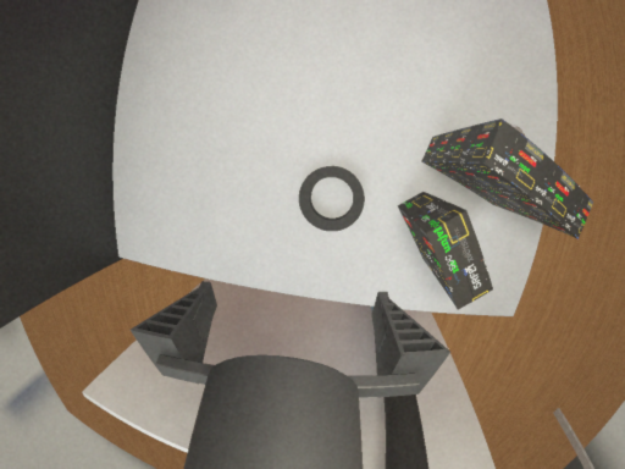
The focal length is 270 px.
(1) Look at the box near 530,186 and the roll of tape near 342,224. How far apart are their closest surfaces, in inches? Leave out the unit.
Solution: 5
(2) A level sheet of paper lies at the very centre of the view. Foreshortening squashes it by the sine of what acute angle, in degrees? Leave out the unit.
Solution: 73
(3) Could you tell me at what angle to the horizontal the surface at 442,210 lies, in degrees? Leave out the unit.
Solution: 90
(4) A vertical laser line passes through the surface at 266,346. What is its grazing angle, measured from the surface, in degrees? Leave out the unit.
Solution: 0
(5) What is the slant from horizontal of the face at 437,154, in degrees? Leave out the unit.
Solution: 90
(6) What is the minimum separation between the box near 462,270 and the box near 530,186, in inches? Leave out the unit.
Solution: 2
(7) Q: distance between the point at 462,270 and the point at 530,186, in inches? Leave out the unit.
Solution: 5
